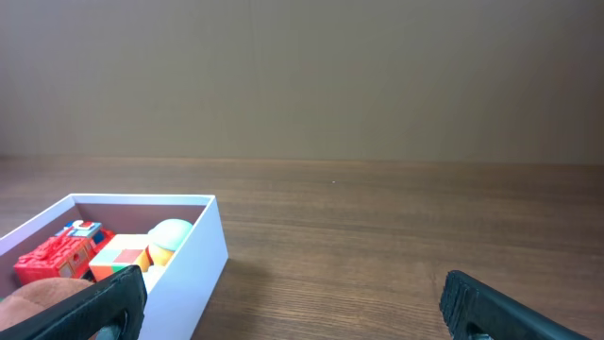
Relative to the camera, the spot at pixel (240, 169) sits at a depth of 0.619 m.
Relative to the camera, the spot at pixel (173, 170) sits at a depth of 0.634 m.
Relative to the camera, the spot at pixel (534, 132) sits at a depth of 0.541 m.
Relative to the camera, the spot at pixel (327, 165) sits at a depth of 0.608 m.
Relative to the camera, the spot at pixel (444, 299) sits at a depth of 0.095 m.
